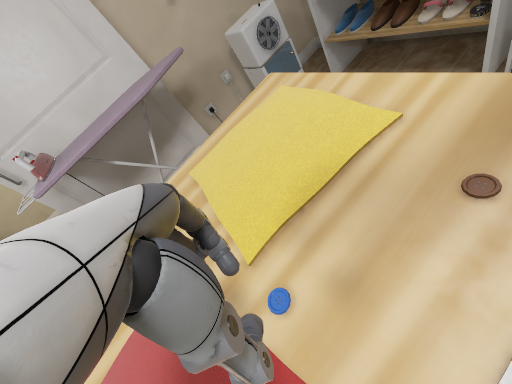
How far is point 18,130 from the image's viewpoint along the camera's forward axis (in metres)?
1.36

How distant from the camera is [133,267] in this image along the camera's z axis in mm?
74

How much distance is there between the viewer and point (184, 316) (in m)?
0.08

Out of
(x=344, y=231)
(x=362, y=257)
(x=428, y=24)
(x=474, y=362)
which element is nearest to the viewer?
(x=474, y=362)

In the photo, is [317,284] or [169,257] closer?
[169,257]

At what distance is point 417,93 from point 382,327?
25.5 centimetres

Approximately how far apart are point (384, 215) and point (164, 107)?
1847 millimetres

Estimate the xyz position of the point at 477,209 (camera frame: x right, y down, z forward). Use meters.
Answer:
(0.170, 0.013, 0.182)

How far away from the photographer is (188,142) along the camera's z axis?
195.7cm

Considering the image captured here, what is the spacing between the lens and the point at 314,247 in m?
0.23

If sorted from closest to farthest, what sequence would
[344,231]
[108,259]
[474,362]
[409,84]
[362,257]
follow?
[108,259] → [474,362] → [362,257] → [344,231] → [409,84]

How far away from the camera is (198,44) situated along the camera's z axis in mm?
1777

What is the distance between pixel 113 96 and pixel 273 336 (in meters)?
1.81

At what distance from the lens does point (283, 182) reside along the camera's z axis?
29.8 cm

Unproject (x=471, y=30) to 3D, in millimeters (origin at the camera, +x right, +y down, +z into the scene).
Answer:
(1344, -1007, 1478)

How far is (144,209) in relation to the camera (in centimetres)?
9.3

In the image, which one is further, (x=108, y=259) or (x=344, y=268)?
(x=344, y=268)

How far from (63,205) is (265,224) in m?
1.89

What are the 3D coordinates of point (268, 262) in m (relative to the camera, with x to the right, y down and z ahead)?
(0.013, 0.074, 0.249)

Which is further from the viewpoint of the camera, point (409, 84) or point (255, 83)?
point (255, 83)

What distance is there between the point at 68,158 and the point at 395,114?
1.47 metres

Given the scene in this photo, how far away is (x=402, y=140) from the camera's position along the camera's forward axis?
25.0 centimetres

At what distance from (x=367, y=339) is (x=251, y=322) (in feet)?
0.30
